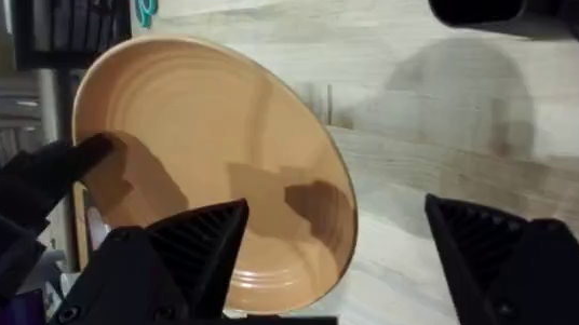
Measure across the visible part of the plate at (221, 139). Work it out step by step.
Actual size ≈ 16.6 cm
Opposite edges: (85, 76), (349, 259)
Size in the image = sqrt((349 - 85)^2 + (259 - 76)^2) = 321 px
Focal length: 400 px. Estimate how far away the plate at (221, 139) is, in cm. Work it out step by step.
Distance = focal length * actual size / size in the image = 400 * 16.6 / 321 = 20.7 cm
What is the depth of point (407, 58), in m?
0.371
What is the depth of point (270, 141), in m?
0.212
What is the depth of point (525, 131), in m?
0.306
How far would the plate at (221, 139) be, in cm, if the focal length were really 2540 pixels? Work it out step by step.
Distance = focal length * actual size / size in the image = 2540 * 16.6 / 321 = 131.4 cm
